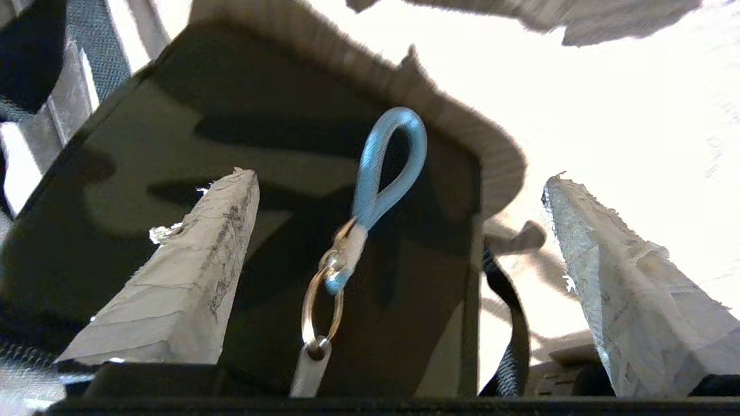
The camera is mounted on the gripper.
How far apart are pixel (432, 301) and pixel (392, 279) in real space, point to point?
Answer: Going straight from pixel (432, 301) to pixel (392, 279) covers 2.4 cm.
Looking at this photo, would you say pixel (642, 84) is nearer to the camera than pixel (317, 375)?
Answer: No.
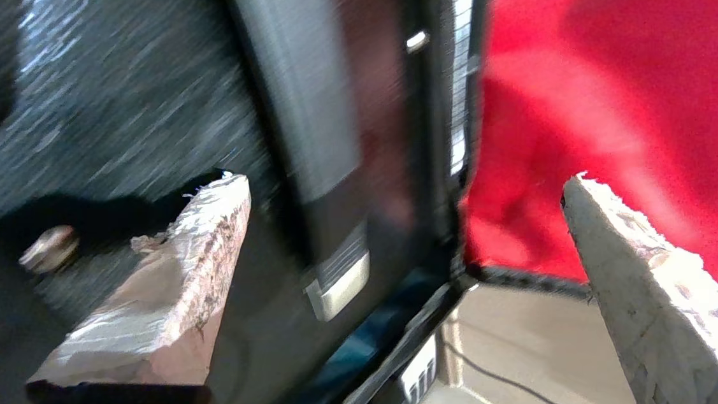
How far apart are pixel (513, 39) and pixel (653, 369) in real space, point to point?
Answer: Going straight from pixel (513, 39) to pixel (653, 369) covers 15.9 cm.
Looking at this photo, would you say pixel (125, 371) is nearer to the camera than pixel (513, 18)?
Answer: Yes.
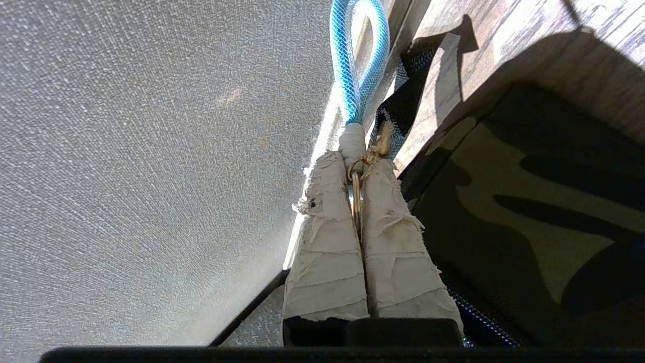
How far apart are pixel (588, 79) and pixel (446, 36) in real space, point to point?
Answer: Going straight from pixel (588, 79) to pixel (446, 36) covers 9.7 cm.
Looking at this photo, would you say pixel (3, 37) is nearer to the camera than pixel (180, 325)?
Answer: Yes.
